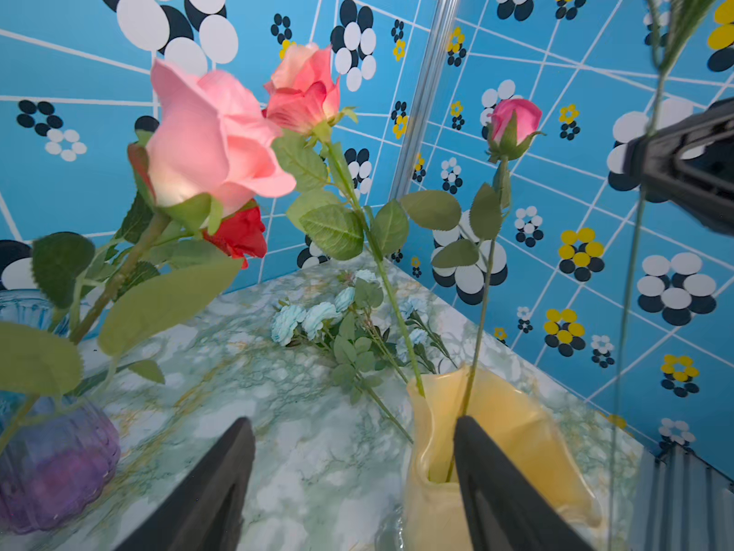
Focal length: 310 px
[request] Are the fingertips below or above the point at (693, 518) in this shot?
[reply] above
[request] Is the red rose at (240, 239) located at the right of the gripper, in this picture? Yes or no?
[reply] no
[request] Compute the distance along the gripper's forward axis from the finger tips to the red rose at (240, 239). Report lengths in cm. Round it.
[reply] 19 centimetres
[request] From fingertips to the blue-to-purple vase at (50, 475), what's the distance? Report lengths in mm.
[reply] 384 millimetres
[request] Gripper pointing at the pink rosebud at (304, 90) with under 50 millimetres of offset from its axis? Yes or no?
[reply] no
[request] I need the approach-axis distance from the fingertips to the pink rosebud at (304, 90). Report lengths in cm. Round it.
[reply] 19 centimetres
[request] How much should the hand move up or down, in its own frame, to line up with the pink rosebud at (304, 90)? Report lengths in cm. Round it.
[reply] up by 9 centimetres
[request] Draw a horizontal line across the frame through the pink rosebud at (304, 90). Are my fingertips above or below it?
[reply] below
